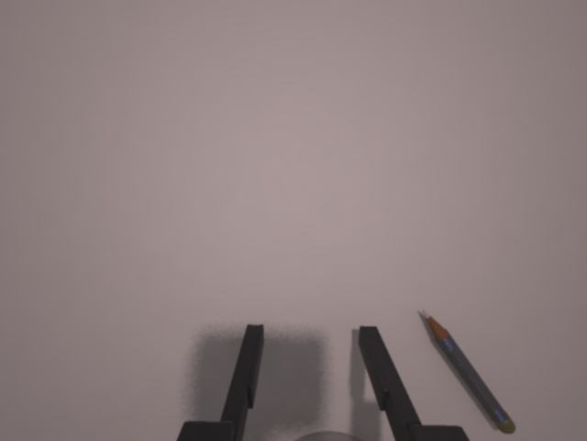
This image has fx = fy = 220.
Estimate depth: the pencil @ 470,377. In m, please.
0.139 meters.
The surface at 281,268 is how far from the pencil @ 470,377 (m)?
0.135 meters.
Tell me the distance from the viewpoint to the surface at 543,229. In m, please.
0.164 meters.
